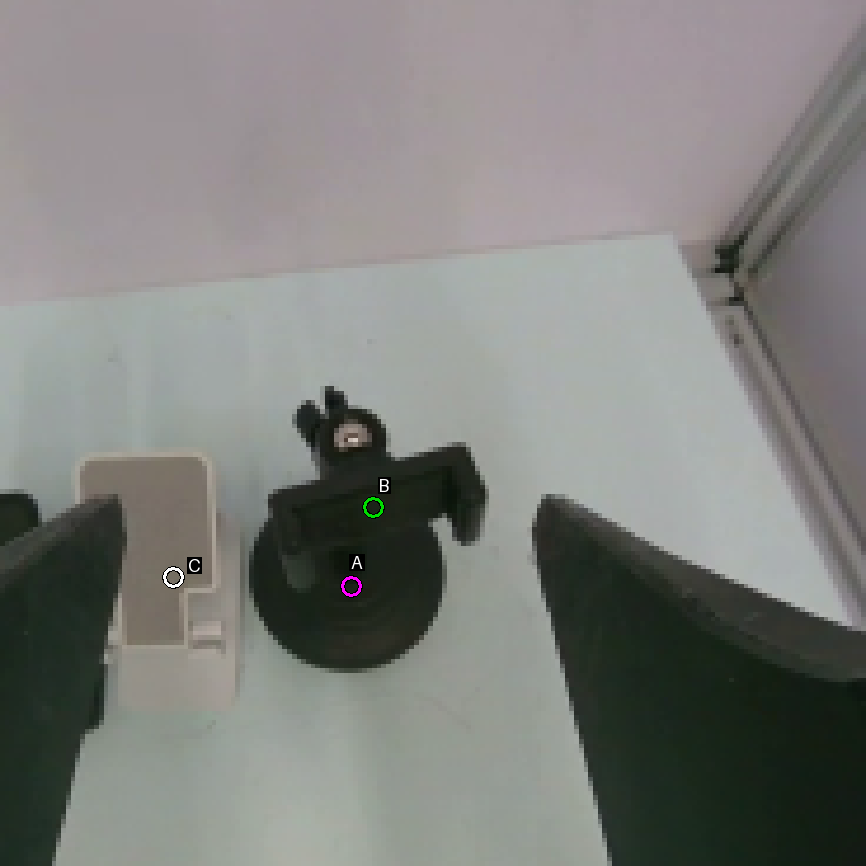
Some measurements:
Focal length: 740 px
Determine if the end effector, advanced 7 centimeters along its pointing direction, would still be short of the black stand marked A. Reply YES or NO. YES
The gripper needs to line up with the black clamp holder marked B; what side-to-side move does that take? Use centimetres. 1.5 centimeters right
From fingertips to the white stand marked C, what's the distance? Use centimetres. 21.2 centimeters
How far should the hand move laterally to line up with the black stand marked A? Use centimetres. 1.1 centimeters right
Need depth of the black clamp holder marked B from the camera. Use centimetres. 25.6 centimeters
